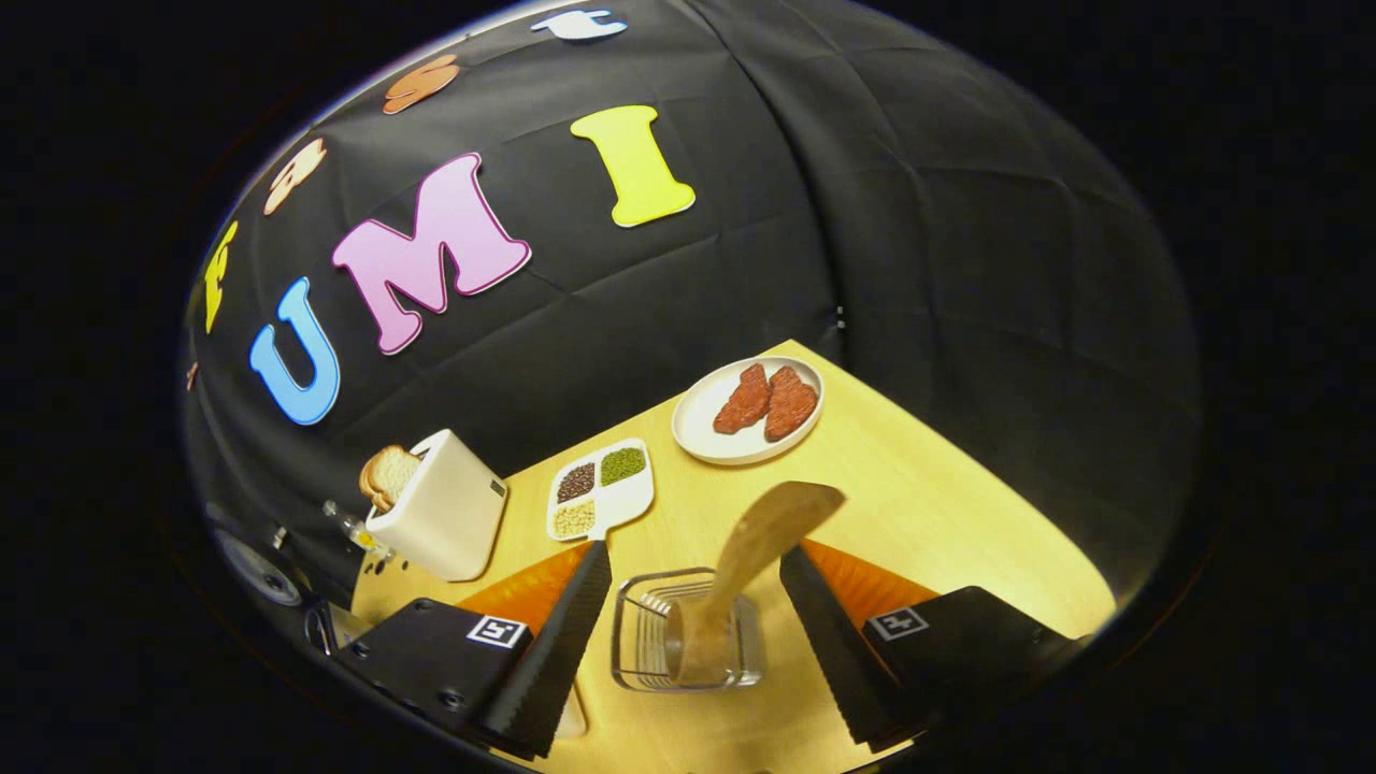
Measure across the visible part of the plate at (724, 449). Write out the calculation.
Actual span ≈ 21.1 cm
Opposite edges: (674, 436), (824, 386)
Span in the image = √((824 − 674)² + (436 − 386)²) = 158 px
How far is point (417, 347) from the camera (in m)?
0.504
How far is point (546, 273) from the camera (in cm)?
55.5
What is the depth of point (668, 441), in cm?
48.5
